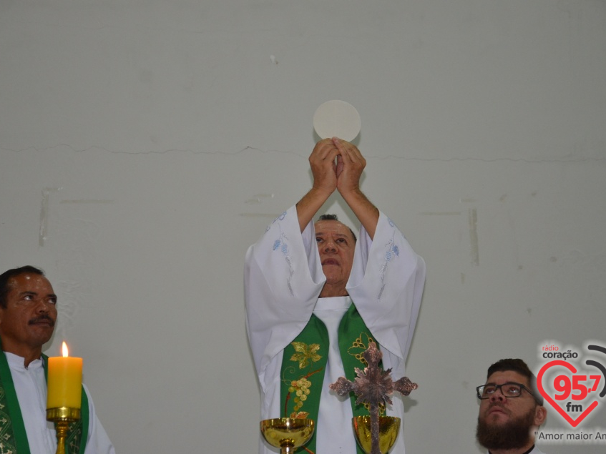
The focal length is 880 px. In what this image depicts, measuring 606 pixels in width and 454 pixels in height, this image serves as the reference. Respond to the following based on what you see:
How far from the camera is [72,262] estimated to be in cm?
555

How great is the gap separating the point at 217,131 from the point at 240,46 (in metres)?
0.62

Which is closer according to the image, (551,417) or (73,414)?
(73,414)

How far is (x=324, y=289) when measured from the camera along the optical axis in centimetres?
458

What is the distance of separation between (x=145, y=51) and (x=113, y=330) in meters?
1.88

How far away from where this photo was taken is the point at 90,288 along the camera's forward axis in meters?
5.50

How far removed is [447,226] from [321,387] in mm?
1929

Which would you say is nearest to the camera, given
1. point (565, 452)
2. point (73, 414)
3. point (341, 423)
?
point (73, 414)

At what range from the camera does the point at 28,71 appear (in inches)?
232

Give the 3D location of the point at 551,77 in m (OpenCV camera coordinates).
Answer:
(1.71, -1.02, 6.06)

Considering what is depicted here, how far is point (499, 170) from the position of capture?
5.87 m

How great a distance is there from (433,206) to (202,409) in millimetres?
1951

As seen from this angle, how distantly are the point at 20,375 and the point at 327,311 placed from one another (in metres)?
1.58

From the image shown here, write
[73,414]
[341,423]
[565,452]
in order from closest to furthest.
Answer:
1. [73,414]
2. [341,423]
3. [565,452]

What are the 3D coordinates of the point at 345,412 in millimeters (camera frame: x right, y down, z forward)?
(197, 868, 4126)

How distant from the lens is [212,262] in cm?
558

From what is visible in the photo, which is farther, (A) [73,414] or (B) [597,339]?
(B) [597,339]

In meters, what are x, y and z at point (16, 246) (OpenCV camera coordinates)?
(-1.80, 0.12, 5.56)

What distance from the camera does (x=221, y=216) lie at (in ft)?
18.5

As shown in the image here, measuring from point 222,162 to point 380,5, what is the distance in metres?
1.56

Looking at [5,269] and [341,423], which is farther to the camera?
[5,269]

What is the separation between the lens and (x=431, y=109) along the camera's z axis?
594cm

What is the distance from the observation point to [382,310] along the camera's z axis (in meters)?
4.26
